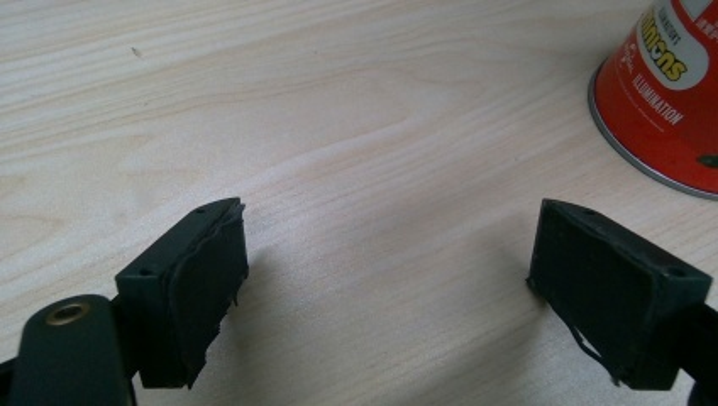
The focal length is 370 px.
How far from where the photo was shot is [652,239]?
107mm

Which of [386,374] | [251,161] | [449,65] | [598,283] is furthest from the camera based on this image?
[449,65]

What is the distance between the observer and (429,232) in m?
0.11

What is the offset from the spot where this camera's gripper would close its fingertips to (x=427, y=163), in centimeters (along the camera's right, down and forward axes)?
(1.3, -2.1, 0.6)

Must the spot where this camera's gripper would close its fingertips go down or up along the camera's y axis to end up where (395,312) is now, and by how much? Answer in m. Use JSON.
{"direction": "down", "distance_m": 0.021}

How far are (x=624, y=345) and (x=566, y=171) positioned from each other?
0.07 m

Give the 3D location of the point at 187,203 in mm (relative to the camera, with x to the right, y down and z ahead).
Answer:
(-53, 0, 113)

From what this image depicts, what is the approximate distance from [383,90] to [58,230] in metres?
0.11

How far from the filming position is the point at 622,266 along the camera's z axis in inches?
2.50

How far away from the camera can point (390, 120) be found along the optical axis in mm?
128

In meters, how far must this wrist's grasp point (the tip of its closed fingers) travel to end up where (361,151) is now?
0.03

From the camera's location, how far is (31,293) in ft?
0.33

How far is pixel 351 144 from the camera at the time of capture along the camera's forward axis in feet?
0.41

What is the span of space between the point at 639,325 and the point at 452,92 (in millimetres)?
97

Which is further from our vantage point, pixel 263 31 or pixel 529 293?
pixel 263 31

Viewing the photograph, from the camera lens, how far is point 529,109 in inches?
5.15

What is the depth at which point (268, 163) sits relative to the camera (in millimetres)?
120

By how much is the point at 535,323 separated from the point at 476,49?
105 mm

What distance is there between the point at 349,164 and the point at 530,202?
58 mm

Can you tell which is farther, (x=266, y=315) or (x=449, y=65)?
(x=449, y=65)

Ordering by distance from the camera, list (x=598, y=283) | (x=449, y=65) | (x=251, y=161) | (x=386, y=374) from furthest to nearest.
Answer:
1. (x=449, y=65)
2. (x=251, y=161)
3. (x=386, y=374)
4. (x=598, y=283)

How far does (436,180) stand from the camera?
0.12 m

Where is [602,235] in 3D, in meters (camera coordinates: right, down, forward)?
(0.046, 0.006, 0.069)

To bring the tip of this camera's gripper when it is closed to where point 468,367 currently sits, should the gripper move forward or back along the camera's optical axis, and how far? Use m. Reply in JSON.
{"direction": "back", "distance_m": 0.023}

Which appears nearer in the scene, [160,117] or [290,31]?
[160,117]

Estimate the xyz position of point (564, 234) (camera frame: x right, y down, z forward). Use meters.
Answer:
(0.044, 0.007, 0.078)
